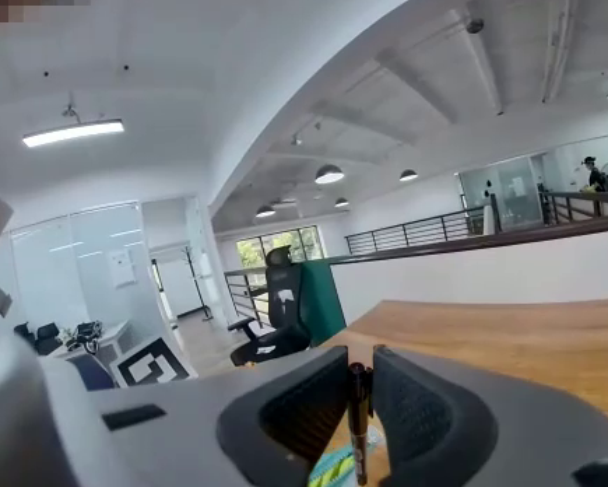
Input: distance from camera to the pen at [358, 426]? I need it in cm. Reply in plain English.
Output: Looking through the camera, the pen at [358, 426] is about 9.8cm away.
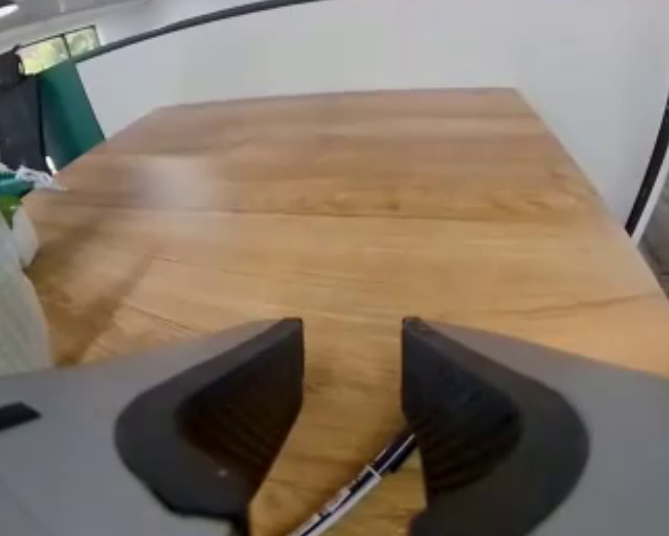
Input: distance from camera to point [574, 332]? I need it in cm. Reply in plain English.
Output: Looking through the camera, point [574, 332] is about 21.0cm away.
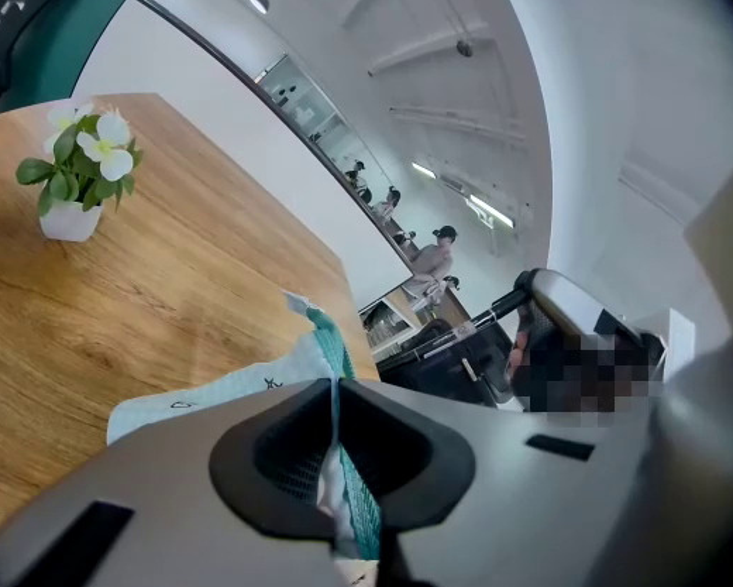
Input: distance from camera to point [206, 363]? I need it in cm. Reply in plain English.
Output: Looking through the camera, point [206, 363] is about 20.8cm away.
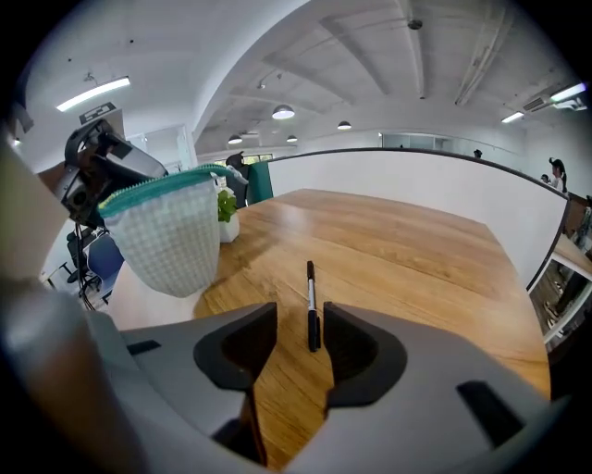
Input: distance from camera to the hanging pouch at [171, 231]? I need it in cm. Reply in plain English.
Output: Looking through the camera, the hanging pouch at [171, 231] is about 12.4cm away.
